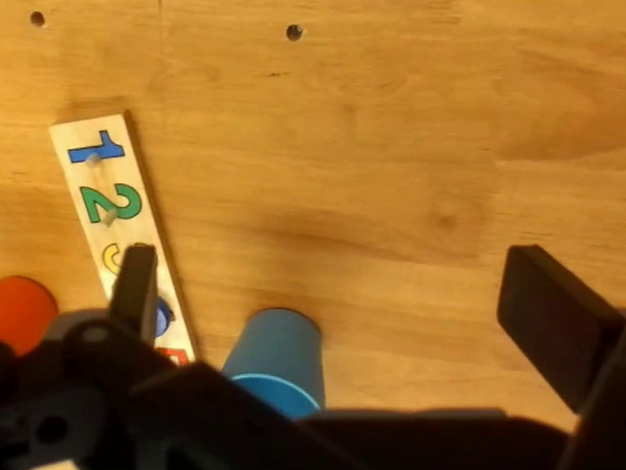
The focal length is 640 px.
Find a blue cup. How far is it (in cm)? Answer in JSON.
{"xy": [281, 354], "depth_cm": 40.4}
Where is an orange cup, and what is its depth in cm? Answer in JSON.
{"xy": [2, 314], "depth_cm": 44.8}
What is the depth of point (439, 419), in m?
0.096
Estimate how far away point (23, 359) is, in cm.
11.3
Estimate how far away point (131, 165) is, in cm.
42.1
